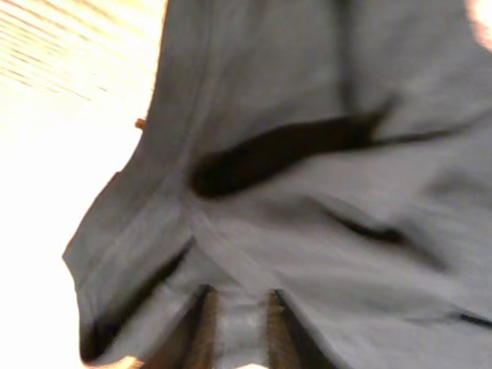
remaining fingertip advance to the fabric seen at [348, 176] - 8 centimetres
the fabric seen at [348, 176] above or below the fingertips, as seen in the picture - Above
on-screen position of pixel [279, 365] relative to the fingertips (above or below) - Below
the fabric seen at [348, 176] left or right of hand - Right
